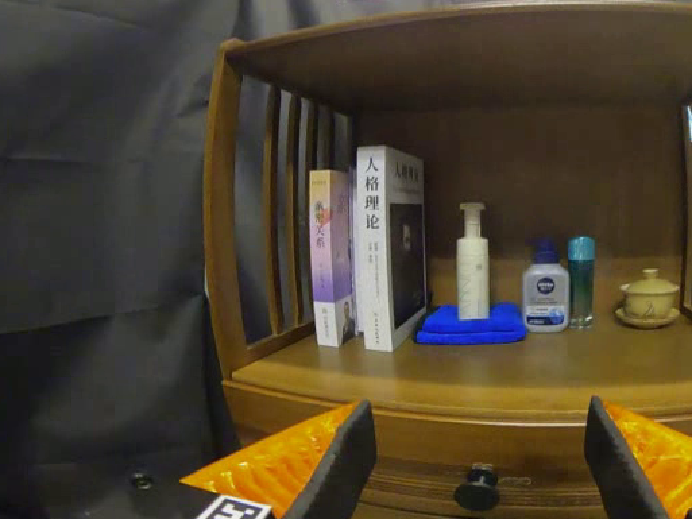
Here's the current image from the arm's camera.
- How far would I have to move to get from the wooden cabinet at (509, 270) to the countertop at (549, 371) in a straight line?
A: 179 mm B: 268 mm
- B
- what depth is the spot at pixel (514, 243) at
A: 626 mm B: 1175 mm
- A
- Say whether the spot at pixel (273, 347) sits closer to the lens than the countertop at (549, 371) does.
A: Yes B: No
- B
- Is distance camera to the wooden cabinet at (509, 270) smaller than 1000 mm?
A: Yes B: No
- A
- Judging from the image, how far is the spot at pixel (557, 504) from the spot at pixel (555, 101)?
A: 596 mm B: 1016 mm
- A
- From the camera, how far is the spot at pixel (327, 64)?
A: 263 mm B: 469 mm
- B
